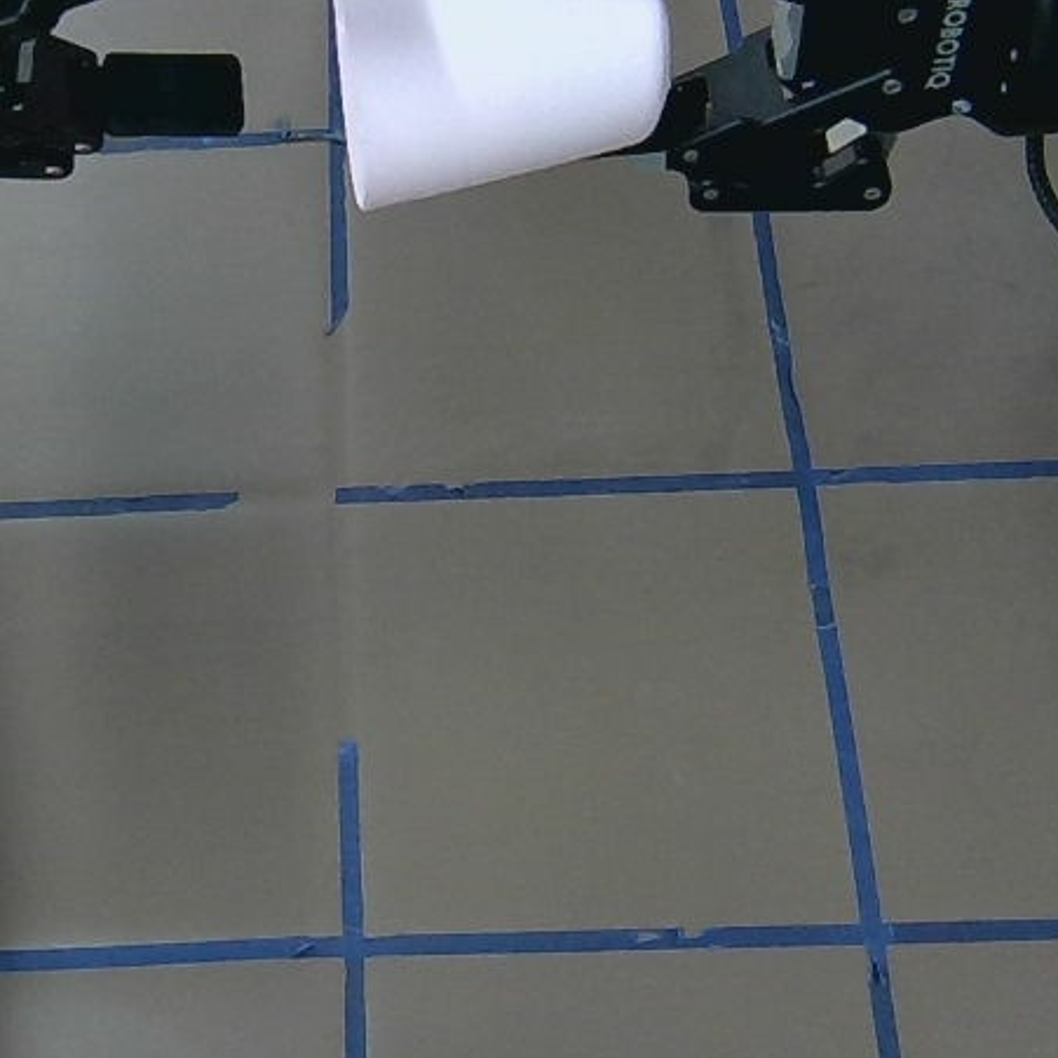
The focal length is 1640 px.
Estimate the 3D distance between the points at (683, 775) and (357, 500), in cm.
22.1
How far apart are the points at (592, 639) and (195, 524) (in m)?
0.219
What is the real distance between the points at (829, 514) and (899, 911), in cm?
20.7
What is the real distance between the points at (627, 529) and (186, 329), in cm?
27.3
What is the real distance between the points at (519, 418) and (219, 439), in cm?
16.5
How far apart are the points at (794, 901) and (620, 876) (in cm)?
8.2
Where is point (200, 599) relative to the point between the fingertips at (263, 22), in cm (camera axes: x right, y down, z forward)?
-4.5, 16.6, 45.2
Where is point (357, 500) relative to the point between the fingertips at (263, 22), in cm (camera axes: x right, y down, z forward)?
3.8, 11.4, 46.9
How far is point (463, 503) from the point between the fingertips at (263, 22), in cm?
48.7
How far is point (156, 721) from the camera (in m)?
0.836
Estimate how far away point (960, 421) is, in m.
0.879
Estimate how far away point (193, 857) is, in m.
0.806
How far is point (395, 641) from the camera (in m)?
0.846
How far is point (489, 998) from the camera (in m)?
0.773
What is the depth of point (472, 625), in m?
0.849
